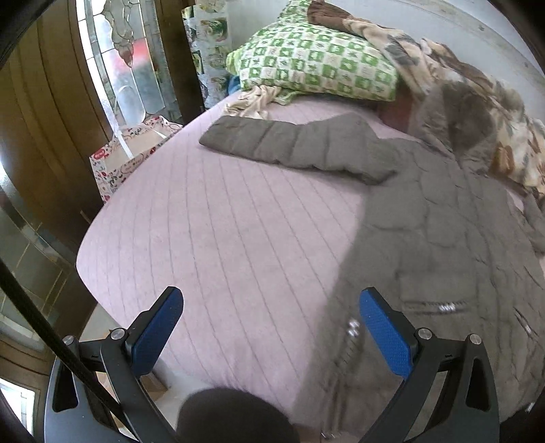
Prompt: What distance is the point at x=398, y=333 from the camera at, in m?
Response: About 0.065 m.

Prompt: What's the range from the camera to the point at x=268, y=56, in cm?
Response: The camera is 47.8 cm from the point at x=268, y=56.

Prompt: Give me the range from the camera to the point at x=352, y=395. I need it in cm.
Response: The camera is 13.0 cm from the point at x=352, y=395.

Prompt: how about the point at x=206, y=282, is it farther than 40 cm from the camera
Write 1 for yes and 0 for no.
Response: 0

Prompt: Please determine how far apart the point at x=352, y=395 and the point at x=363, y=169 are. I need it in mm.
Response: I get 299 mm.

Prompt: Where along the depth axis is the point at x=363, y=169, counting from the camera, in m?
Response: About 0.295 m from the camera.

